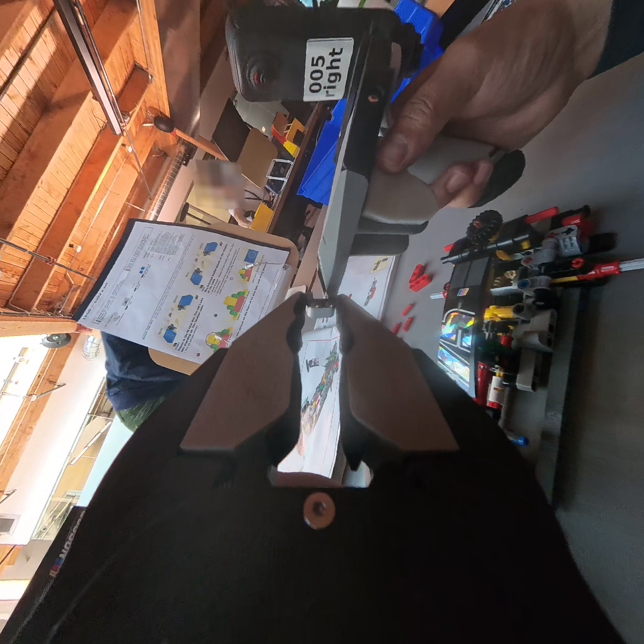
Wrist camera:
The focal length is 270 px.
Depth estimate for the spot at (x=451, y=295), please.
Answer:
Close to 16.9 cm.
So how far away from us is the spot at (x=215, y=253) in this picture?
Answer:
Its depth is about 60.0 cm.
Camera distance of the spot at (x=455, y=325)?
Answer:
The spot at (x=455, y=325) sits about 16.0 cm away.
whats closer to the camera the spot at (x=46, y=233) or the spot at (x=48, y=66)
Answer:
Looks like the spot at (x=48, y=66).
